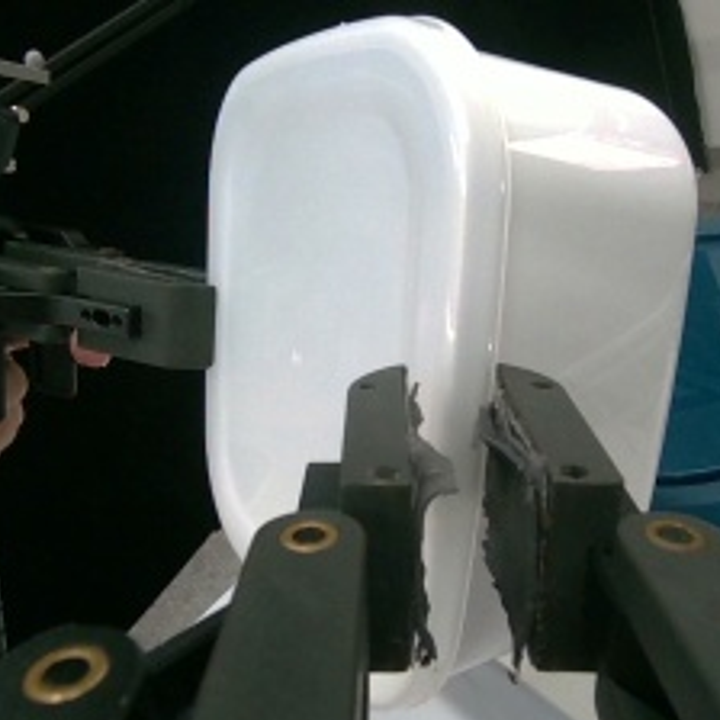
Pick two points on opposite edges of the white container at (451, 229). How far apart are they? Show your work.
Real size ≈ 12.0 cm
Edges: (217, 359), (673, 367)
Size in the image = √((673 − 217)² + (367 − 359)²) = 456 px
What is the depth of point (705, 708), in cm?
5.0
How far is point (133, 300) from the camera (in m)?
0.191
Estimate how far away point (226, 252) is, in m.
0.191
